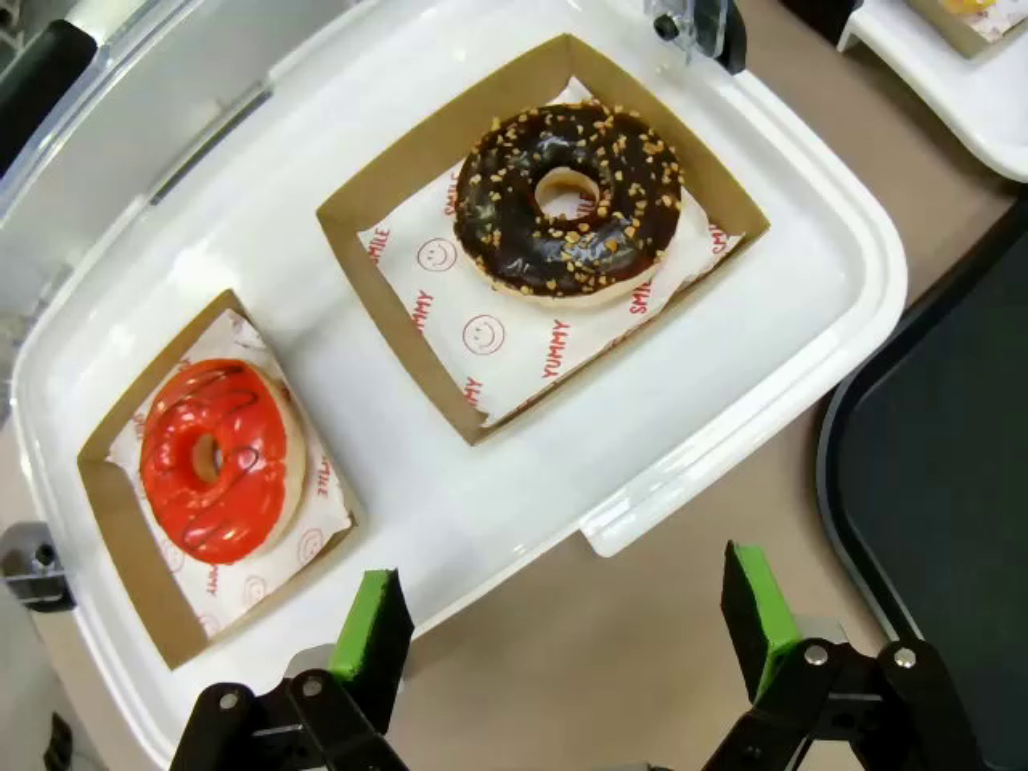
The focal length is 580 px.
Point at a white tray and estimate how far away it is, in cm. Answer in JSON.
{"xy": [691, 397], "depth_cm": 22.6}
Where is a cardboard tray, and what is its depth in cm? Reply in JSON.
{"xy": [537, 76], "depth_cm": 24.1}
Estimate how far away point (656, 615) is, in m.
0.224
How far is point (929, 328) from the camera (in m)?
0.212
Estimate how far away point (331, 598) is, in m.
0.245
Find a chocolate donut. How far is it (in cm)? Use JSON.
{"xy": [583, 261], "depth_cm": 20.9}
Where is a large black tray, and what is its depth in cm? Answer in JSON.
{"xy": [922, 450], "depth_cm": 20.8}
